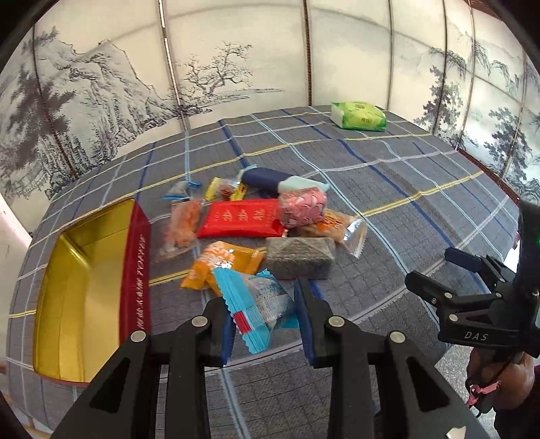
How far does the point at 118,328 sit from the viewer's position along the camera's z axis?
12.1 centimetres

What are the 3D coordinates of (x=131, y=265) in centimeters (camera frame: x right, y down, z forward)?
(-14.0, 3.7, 17.7)

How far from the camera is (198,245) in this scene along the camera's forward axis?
240 millimetres

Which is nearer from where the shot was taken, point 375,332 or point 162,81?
point 375,332

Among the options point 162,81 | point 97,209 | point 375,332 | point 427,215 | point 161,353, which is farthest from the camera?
point 162,81

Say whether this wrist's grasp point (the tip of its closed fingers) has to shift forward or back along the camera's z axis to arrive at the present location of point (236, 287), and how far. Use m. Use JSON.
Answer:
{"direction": "back", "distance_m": 0.043}

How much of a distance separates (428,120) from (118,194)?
157.5 cm

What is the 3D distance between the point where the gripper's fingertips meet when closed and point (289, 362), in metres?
0.079

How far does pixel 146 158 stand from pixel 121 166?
89 mm

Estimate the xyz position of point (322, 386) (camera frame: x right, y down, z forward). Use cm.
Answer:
(4.4, 12.7, 13.0)

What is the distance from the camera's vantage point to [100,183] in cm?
40.9

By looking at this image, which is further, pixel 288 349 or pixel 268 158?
pixel 268 158

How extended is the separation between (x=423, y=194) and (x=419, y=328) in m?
0.228

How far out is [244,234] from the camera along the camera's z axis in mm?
238

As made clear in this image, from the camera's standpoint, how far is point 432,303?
0.118 m

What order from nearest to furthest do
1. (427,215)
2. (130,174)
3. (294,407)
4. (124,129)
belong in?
(294,407) → (427,215) → (130,174) → (124,129)

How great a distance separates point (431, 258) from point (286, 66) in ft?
2.496

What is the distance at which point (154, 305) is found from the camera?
18.9 cm

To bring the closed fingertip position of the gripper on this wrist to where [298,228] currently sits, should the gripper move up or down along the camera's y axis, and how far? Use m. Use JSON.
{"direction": "up", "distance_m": 0.036}

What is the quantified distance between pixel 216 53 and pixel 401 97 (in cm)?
94.4

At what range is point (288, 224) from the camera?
0.718 ft

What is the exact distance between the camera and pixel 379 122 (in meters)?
0.436

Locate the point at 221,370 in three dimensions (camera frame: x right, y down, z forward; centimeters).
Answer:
(-4.1, 12.0, 14.5)

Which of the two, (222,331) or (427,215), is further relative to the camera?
(427,215)

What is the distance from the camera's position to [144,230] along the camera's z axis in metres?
0.243

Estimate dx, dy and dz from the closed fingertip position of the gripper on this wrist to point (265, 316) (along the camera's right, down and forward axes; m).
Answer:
(-0.001, 0.004, -0.043)

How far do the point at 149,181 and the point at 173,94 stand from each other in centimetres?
42.3
